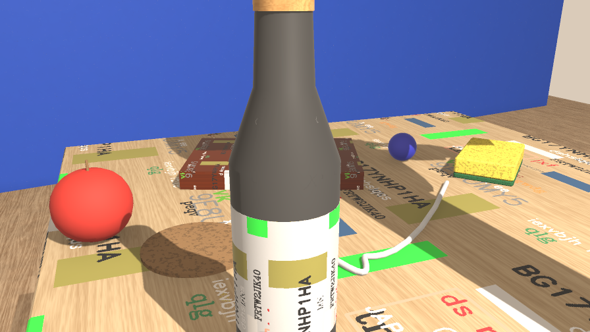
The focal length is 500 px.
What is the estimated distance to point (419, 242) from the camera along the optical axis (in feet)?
1.545

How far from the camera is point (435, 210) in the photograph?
535 mm

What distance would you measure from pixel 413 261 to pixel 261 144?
249 mm

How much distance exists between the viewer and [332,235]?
0.263 meters

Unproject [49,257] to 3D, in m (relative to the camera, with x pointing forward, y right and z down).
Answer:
(0.444, -0.220, 0.082)

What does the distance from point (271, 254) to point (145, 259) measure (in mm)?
219

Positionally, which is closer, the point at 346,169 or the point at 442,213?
the point at 442,213

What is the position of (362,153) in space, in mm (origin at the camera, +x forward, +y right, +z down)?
(738, 100, -18)

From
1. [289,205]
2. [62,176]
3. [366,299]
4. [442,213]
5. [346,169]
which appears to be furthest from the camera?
[62,176]

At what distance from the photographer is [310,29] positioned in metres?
0.239

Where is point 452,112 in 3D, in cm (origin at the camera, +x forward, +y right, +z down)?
(100.4, 31.8, -10.8)

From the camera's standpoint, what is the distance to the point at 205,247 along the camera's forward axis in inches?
17.87

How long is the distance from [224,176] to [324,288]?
347mm

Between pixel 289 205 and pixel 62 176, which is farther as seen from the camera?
pixel 62 176

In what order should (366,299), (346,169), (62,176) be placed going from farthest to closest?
(62,176) > (346,169) > (366,299)

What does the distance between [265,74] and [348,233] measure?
0.922 ft

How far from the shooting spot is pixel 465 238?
479 mm

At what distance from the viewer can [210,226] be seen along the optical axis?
49.4 cm

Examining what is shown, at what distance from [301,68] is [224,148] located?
45.9 cm

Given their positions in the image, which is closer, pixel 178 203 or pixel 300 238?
pixel 300 238

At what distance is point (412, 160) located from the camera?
0.708 meters

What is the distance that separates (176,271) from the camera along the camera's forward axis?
41.5cm

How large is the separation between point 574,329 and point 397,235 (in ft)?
0.569
